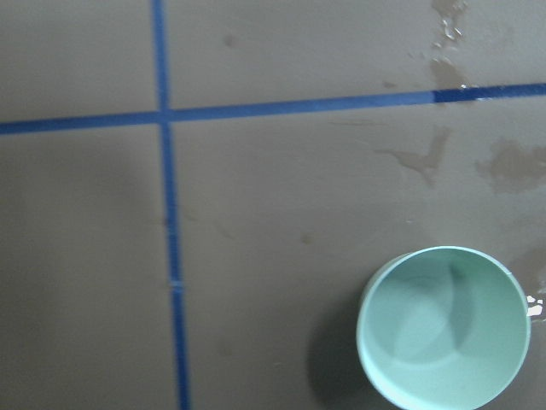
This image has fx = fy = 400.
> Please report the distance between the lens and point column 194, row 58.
Approximately 12.1in.
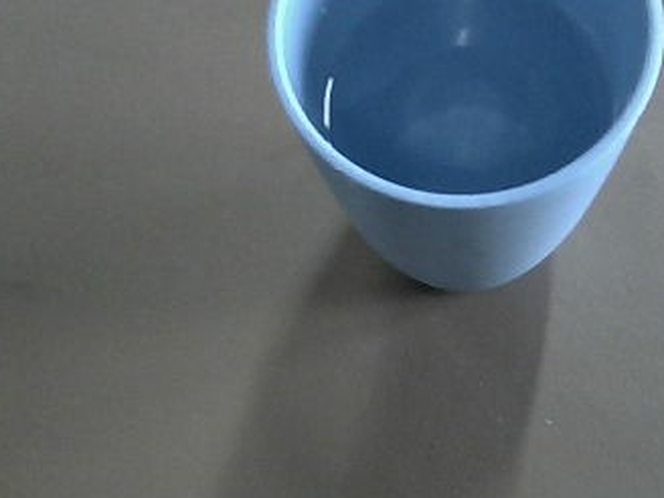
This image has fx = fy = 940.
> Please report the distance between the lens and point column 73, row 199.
Approximately 11.9in.
